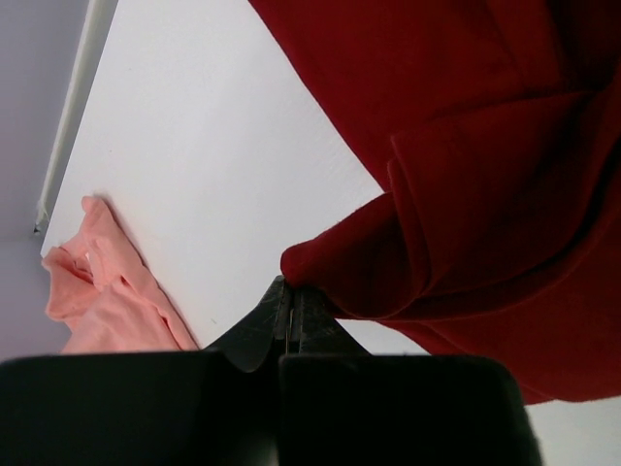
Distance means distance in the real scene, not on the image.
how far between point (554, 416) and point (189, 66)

My estimate is 326 mm.

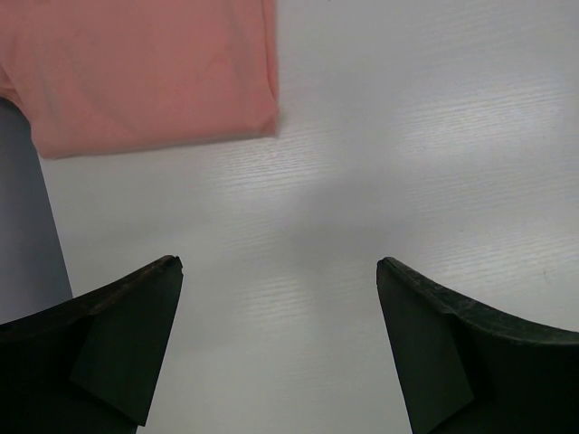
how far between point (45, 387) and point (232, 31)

My estimate is 268 mm.

